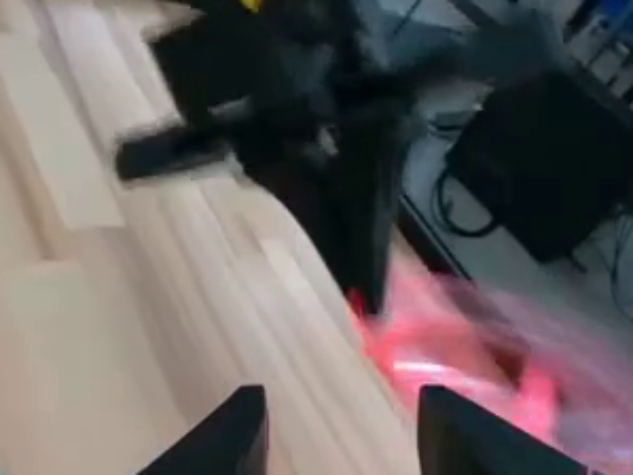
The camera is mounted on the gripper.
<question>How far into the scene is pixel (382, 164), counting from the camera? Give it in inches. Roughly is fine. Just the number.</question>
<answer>10</answer>
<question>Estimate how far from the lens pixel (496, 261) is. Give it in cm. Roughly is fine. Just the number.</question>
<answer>241</answer>
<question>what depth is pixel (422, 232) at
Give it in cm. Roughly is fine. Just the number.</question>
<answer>59</answer>
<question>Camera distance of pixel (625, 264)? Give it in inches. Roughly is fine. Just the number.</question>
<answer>113</answer>
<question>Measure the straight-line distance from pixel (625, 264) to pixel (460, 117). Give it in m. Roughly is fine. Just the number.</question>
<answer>0.93</answer>
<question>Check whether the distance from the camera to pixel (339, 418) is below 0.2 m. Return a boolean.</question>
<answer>false</answer>
